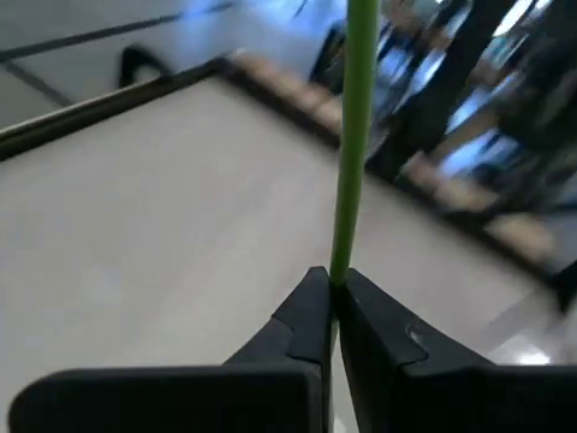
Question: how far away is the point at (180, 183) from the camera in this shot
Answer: It's roughly 51.2 centimeters from the lens.

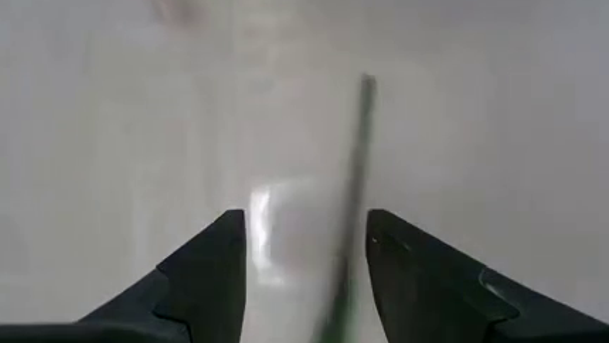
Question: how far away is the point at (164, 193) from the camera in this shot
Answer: It's roughly 24.7 centimeters from the lens.

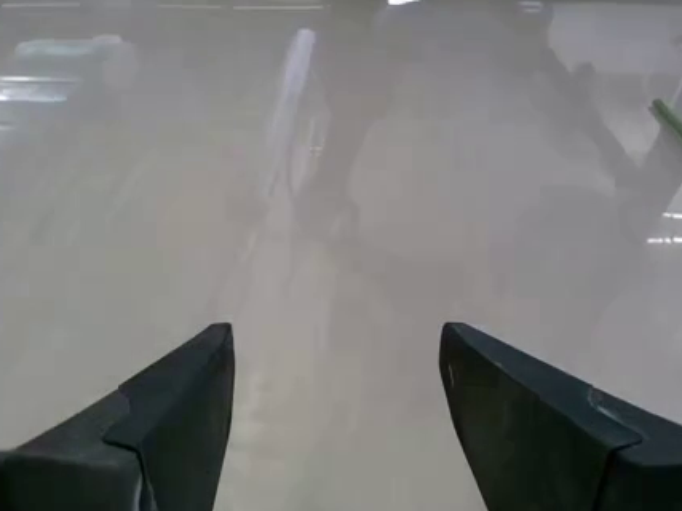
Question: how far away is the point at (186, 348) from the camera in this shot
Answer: It's roughly 9.0 centimeters from the lens.

